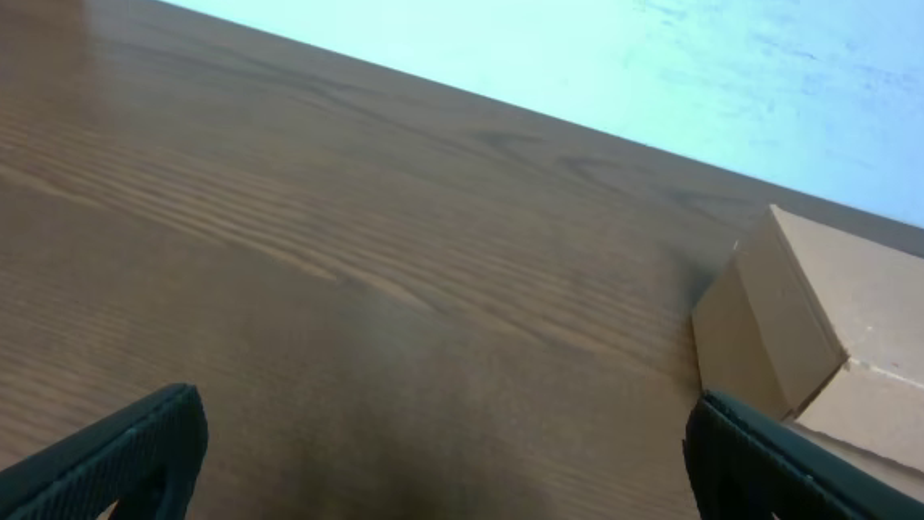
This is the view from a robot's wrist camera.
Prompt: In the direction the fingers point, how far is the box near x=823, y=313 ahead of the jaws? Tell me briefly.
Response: Something like 12.6 cm.

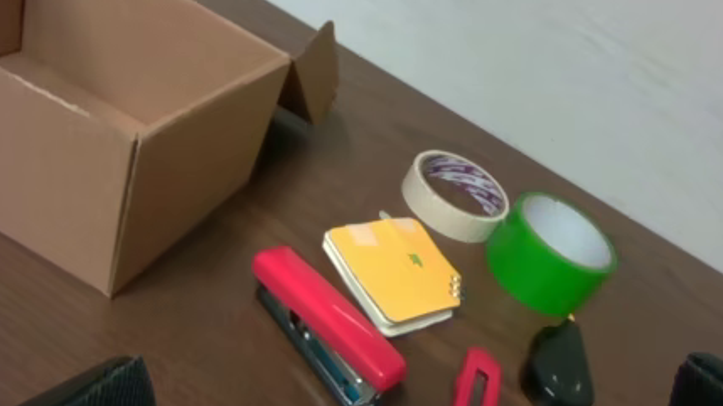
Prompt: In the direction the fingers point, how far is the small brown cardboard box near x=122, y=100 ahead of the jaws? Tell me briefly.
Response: Something like 29.9 cm.

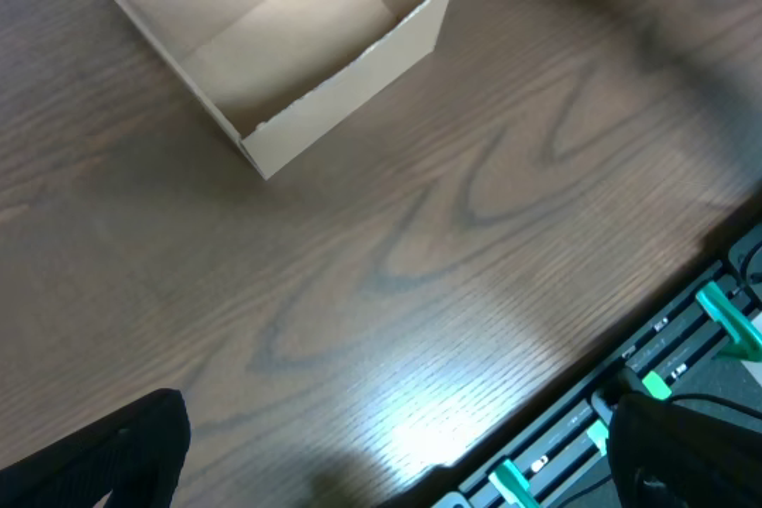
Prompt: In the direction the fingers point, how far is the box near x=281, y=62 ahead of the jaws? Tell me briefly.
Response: Something like 36.3 cm.

